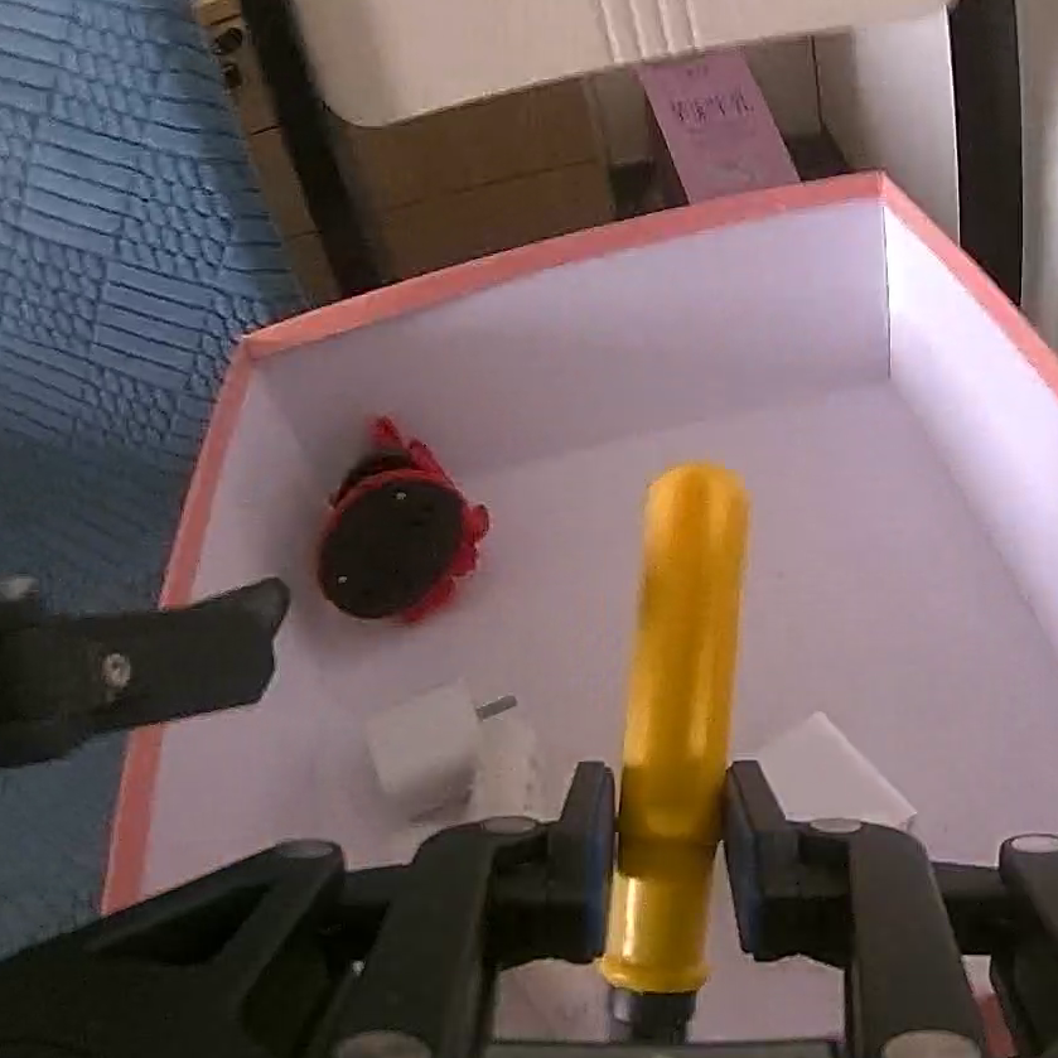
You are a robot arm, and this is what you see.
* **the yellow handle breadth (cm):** 1.4
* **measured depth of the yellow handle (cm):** 12.4
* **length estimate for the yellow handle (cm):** 7.2
